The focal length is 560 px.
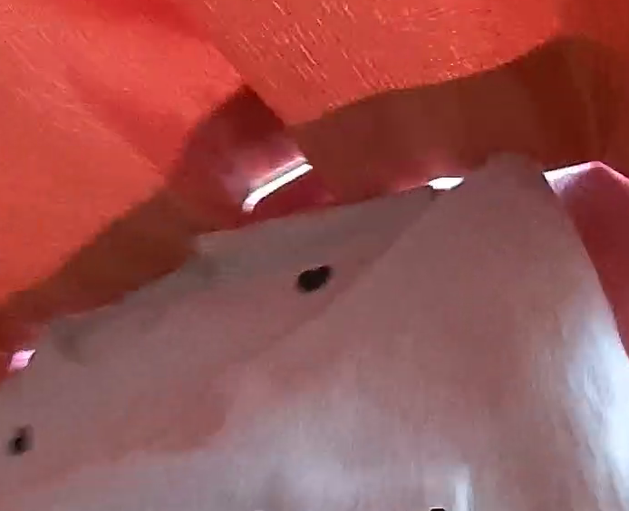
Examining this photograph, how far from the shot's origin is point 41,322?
1.151ft

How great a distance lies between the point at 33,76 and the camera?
239 mm

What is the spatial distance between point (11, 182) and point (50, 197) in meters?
0.024

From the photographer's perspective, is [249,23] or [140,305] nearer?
[249,23]

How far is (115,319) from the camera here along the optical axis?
35.6 cm

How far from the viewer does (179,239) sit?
13.10 inches

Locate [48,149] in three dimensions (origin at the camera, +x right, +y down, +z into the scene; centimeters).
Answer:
(-13.4, -6.0, 26.1)

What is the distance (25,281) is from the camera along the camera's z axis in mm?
314

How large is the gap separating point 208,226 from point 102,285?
7.7 cm

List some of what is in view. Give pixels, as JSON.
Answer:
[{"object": "folded strip", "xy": [207, 336]}]

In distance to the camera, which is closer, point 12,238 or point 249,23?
point 249,23

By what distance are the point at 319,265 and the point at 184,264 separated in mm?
93

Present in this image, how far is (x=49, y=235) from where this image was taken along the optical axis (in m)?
0.295

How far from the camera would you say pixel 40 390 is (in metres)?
0.354

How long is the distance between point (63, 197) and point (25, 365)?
168mm

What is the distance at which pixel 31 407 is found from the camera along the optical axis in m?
0.349

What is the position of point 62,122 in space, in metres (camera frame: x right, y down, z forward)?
(-0.126, -0.073, 0.258)
